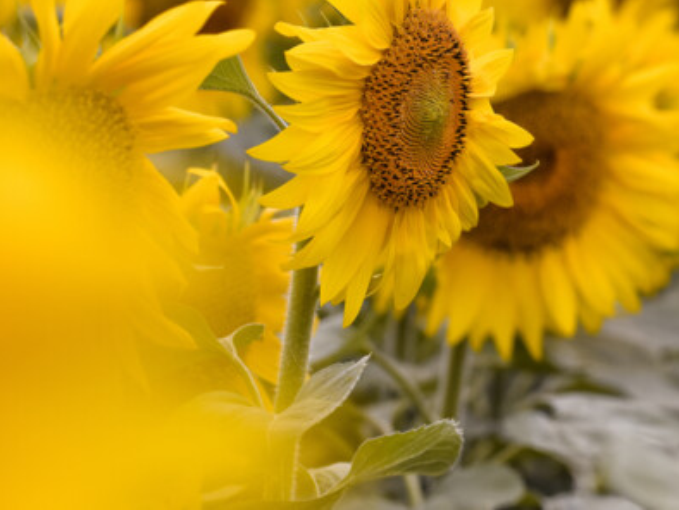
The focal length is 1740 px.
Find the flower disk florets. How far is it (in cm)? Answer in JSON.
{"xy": [416, 111], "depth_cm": 83.8}
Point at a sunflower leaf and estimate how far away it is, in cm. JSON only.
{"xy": [405, 454], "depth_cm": 76.8}
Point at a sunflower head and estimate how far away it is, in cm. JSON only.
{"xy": [392, 116], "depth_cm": 84.3}
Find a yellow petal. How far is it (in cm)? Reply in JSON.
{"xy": [45, 28], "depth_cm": 71.7}
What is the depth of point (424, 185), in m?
0.817
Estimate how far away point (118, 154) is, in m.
0.735
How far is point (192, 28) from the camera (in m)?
0.730
